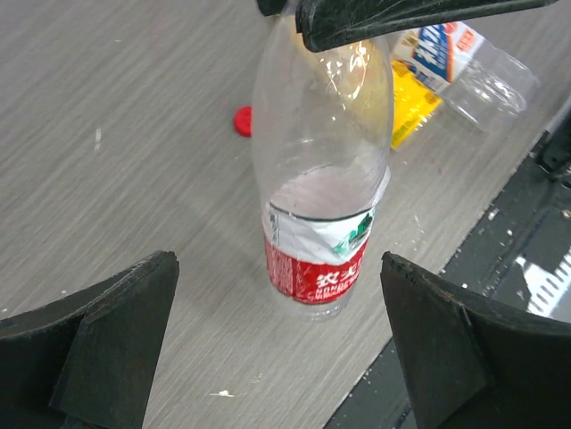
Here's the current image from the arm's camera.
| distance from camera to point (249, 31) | 0.398 m. |
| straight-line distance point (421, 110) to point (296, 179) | 0.240 m. |
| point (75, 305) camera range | 0.089 m. |
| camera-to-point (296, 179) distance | 0.143 m. |
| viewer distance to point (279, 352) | 0.356 m. |
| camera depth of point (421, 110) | 0.330 m. |
